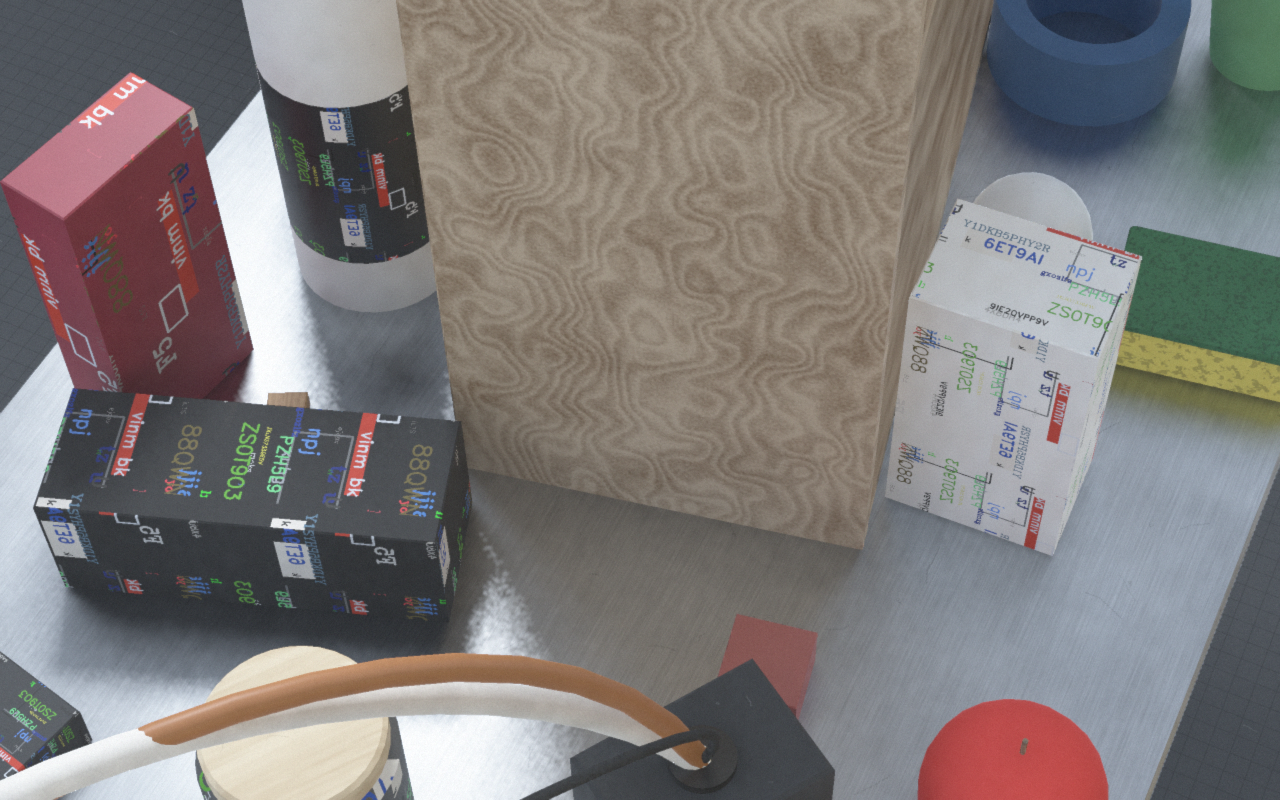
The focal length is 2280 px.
**Question:** Estimate the distance from the camera to the box near x=257, y=504. No need to be exact.
**Answer:** 1.05 m

**Question:** Estimate the distance from the camera to the spot at x=1226, y=299. No need to be exact.
**Answer:** 1.16 m

**Question:** Estimate the distance from the camera to the spot at x=1080, y=683. No need to be exact.
**Answer:** 1.07 m

**Question:** Estimate the distance from the camera to the spot at x=382, y=557. No need to be exact.
**Answer:** 1.05 m

